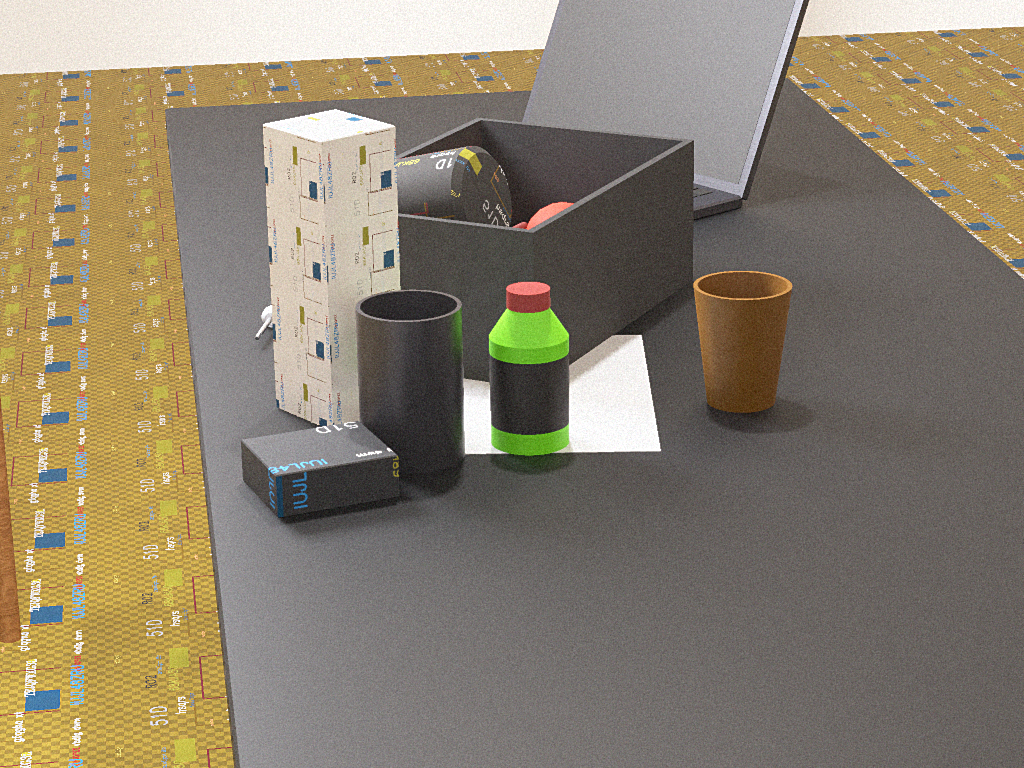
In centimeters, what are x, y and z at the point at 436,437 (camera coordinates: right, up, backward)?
(-5.1, -3.6, -172.2)

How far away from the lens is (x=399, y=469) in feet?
5.66

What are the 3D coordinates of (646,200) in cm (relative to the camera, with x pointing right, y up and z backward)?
(10.7, 14.5, -202.3)

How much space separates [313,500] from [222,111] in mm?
1154

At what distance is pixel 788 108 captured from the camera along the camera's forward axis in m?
2.71

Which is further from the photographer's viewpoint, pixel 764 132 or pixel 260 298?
pixel 764 132

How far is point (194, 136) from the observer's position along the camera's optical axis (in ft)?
8.65

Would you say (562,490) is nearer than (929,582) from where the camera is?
No

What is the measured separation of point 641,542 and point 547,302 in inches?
8.29

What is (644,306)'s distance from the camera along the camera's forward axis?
80.65 inches

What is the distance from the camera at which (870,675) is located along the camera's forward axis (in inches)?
56.11

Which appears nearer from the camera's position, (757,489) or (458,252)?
(757,489)

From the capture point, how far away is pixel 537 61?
629.5 centimetres

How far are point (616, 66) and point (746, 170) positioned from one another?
0.21 metres

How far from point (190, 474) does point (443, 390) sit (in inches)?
79.72

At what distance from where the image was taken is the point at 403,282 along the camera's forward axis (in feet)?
6.25

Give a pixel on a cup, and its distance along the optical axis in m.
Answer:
(742,337), 1.804 m

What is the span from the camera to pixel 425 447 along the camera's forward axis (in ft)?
5.65
